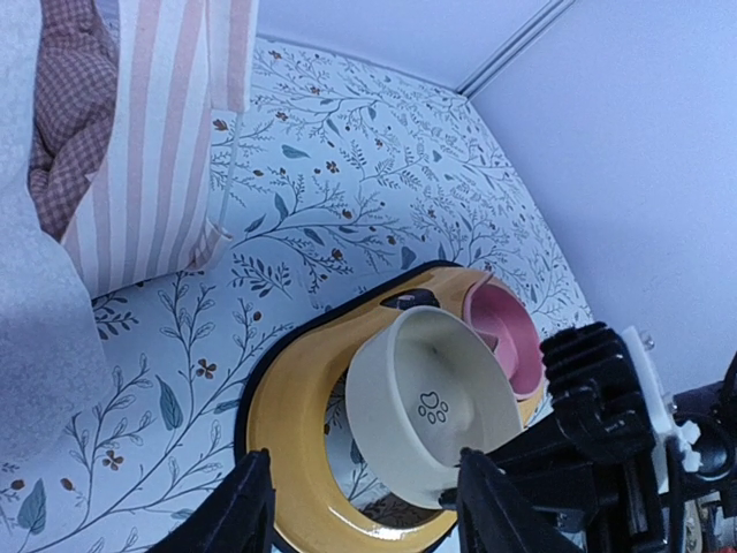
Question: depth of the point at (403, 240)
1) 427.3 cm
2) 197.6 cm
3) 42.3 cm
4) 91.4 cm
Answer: 3) 42.3 cm

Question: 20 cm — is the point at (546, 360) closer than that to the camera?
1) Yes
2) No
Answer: 1) Yes

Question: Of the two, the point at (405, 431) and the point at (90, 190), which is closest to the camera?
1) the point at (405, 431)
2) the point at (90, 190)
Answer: 2) the point at (90, 190)

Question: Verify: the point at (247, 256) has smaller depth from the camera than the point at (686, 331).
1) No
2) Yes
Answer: 2) Yes

